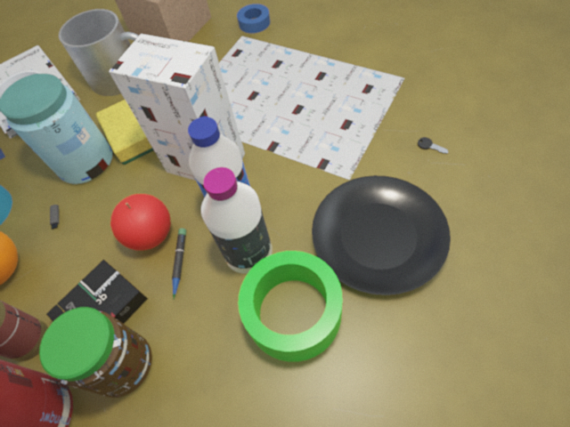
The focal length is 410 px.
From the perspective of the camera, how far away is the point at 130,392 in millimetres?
428

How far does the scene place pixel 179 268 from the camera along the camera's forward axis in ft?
1.627

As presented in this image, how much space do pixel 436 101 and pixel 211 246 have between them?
1.265 ft

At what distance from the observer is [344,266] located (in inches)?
18.61

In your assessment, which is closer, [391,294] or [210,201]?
[210,201]

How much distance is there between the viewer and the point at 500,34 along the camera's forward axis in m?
0.665

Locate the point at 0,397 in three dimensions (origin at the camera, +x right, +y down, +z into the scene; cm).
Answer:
(-23.1, 14.9, 33.4)

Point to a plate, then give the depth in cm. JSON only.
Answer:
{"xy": [381, 235], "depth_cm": 49.6}

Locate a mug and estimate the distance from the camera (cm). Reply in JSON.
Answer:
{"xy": [99, 52], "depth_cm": 61.7}

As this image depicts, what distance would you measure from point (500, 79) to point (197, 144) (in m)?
0.473

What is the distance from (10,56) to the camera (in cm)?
77.2

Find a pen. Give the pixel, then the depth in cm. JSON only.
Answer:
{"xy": [178, 260], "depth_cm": 50.0}

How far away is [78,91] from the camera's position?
70.0 centimetres

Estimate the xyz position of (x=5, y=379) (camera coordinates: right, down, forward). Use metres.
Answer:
(-0.234, 0.139, 0.346)

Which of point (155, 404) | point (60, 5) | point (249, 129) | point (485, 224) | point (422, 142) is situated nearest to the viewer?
point (155, 404)

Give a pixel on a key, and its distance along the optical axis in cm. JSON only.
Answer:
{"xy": [430, 145], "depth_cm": 55.9}

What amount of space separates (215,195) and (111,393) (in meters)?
0.227

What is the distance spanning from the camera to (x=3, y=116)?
666 mm

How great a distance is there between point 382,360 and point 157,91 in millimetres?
366

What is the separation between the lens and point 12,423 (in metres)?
0.347

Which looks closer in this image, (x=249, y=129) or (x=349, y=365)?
(x=349, y=365)
